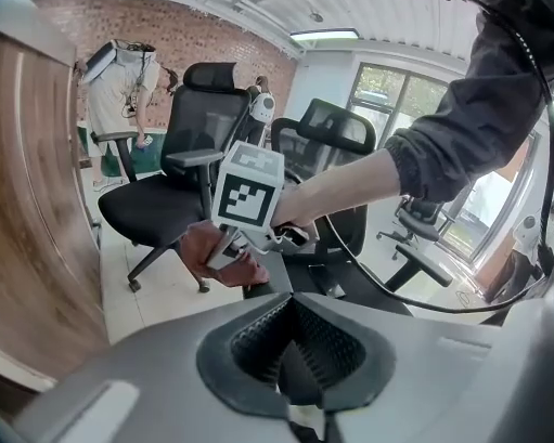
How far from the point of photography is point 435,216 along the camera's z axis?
4.941 ft

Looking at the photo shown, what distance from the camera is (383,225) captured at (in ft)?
6.809

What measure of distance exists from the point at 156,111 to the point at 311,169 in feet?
9.163

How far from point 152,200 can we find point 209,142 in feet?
1.331

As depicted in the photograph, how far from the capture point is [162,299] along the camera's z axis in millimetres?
734

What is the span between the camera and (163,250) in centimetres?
85.3

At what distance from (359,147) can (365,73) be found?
3443 millimetres

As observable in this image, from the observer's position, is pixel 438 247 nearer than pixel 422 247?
No

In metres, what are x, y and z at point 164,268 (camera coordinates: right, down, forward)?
(-0.684, 0.286, 0.886)

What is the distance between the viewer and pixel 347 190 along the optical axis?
18.6 centimetres

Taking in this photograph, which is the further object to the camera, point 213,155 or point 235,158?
point 213,155

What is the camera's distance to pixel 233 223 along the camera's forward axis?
0.179 meters

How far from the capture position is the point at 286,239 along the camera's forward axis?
0.748 feet

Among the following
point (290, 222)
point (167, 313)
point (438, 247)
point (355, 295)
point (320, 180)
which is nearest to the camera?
point (320, 180)

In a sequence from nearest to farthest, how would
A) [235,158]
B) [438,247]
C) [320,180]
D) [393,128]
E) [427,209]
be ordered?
[235,158], [320,180], [427,209], [438,247], [393,128]

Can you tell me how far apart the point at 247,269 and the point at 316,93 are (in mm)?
3918

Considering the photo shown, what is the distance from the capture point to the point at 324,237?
0.679 metres

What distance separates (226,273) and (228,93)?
0.875m

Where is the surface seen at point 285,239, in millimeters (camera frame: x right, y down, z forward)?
(12, 26, 228)

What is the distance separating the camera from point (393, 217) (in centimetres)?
194.6

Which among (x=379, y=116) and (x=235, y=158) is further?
(x=379, y=116)

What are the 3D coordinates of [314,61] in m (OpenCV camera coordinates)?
(0.770, -3.563, 2.627)

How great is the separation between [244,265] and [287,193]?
0.483 ft
